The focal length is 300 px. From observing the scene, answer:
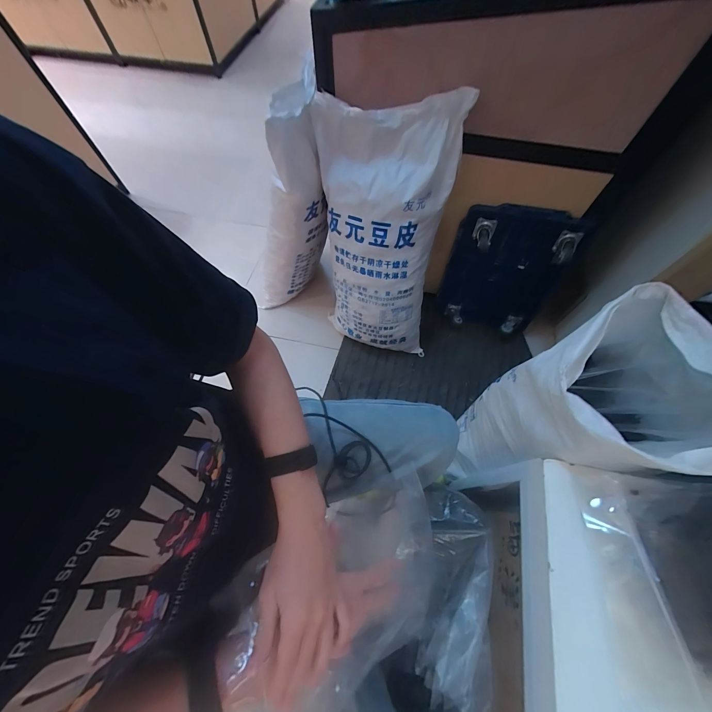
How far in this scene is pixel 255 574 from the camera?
1.126 ft

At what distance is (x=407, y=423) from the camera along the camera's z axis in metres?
0.546

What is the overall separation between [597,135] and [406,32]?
536 millimetres

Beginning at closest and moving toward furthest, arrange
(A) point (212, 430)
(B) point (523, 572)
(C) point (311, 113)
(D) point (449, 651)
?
(A) point (212, 430)
(D) point (449, 651)
(B) point (523, 572)
(C) point (311, 113)

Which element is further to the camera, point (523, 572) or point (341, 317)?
point (341, 317)

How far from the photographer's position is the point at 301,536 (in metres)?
0.319

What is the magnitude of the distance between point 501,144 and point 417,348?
668mm

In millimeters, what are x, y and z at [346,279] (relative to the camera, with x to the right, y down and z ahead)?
(-29, -243, 960)

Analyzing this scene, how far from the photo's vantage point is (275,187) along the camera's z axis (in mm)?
860

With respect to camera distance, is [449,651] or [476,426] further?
[476,426]

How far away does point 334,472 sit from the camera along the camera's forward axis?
0.507 metres

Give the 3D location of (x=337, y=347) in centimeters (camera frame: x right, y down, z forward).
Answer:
(-7.3, -3.4, 119.9)

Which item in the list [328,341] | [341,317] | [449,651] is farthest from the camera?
[328,341]

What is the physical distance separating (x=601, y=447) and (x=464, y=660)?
348mm

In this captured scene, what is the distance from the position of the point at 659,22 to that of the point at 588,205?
0.335 meters

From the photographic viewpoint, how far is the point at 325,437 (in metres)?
0.509

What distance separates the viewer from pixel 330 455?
514mm

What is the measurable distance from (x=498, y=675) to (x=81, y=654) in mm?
612

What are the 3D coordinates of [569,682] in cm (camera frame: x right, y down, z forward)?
(25.6, 39.2, 36.1)

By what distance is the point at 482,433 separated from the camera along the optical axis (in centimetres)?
72.5

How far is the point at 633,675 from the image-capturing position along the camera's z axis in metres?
0.346

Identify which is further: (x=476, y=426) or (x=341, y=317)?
(x=341, y=317)

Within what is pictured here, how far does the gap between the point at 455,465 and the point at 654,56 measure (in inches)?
39.45
